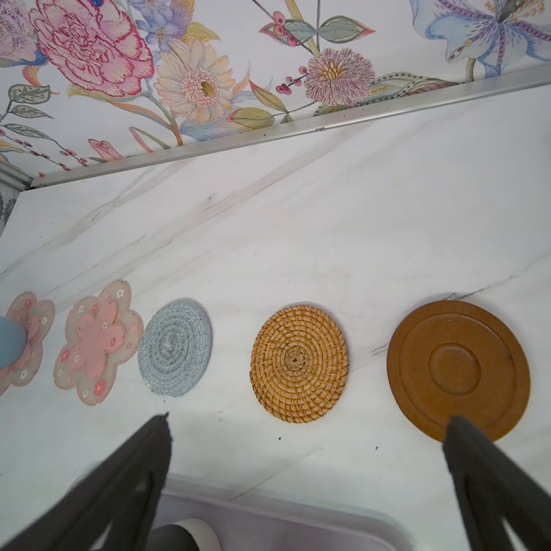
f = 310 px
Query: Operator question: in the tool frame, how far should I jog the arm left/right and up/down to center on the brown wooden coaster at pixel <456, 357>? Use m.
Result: 0.126 m right, 0.096 m down
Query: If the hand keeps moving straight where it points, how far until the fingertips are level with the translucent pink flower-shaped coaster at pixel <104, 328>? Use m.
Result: approximately 0.282 m
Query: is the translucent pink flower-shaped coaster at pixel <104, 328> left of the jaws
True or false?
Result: true
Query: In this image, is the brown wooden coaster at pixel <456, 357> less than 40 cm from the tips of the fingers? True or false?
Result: true
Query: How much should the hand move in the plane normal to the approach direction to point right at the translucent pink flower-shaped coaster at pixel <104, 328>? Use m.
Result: 0.285 m left, 0.178 m down
